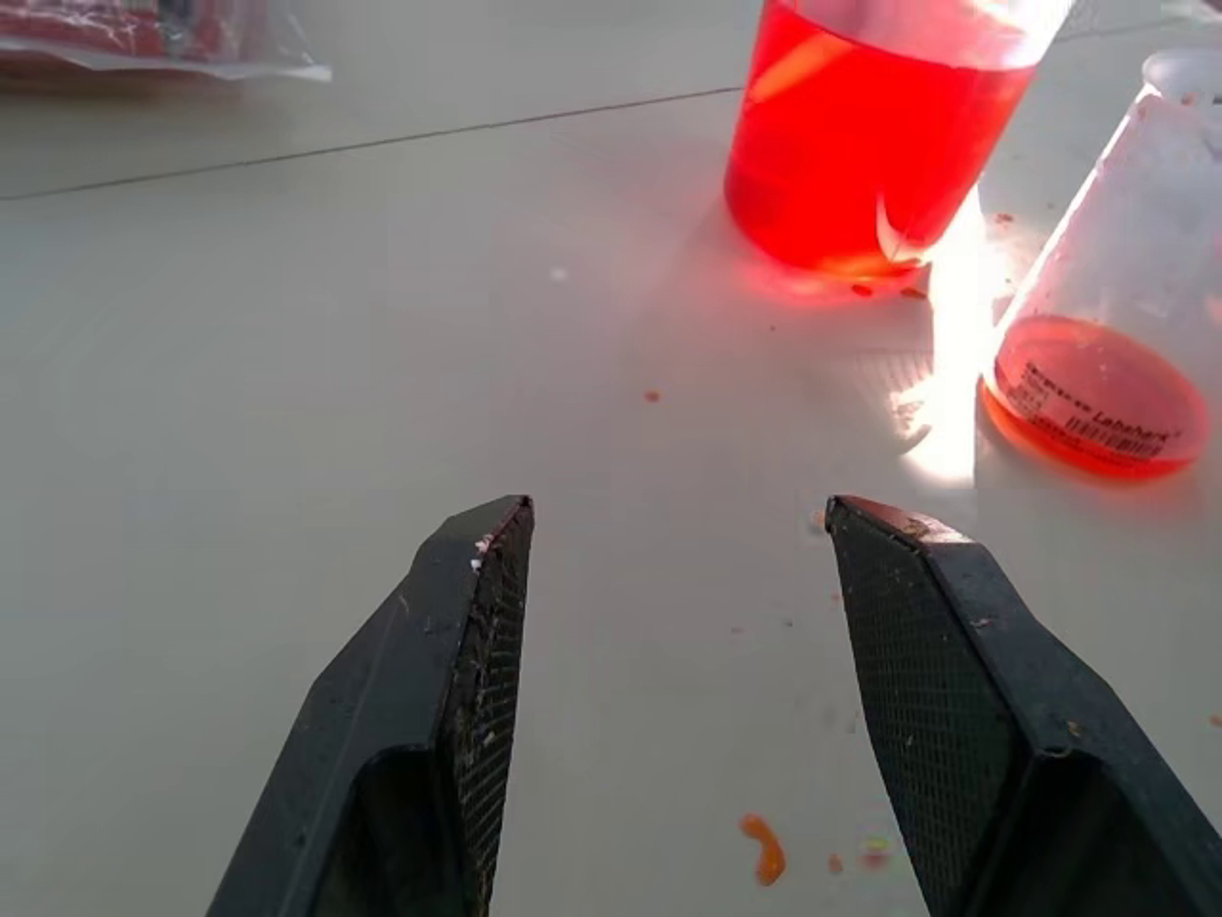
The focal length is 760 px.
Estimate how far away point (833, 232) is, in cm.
25.0
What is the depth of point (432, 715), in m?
0.06
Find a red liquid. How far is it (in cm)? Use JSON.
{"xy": [860, 138], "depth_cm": 22.8}
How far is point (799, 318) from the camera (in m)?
0.25
